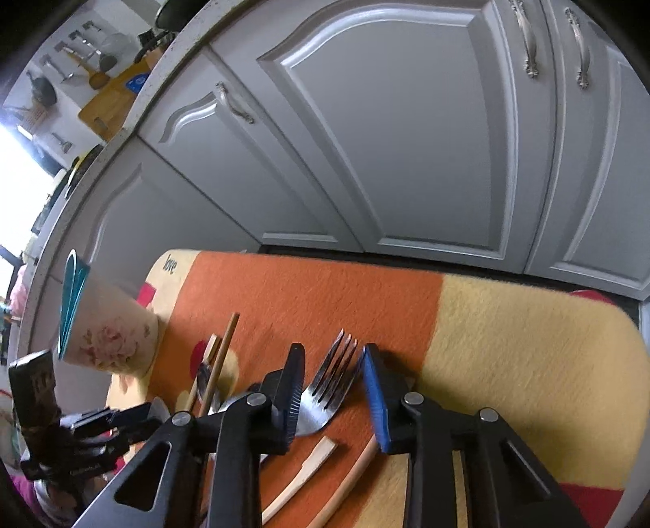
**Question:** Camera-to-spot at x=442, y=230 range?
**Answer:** approximately 48.8cm

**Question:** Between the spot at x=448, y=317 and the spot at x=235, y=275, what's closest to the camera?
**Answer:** the spot at x=448, y=317

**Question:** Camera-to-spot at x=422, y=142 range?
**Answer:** approximately 30.8cm

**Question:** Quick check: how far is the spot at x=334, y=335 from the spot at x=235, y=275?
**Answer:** approximately 11.7cm

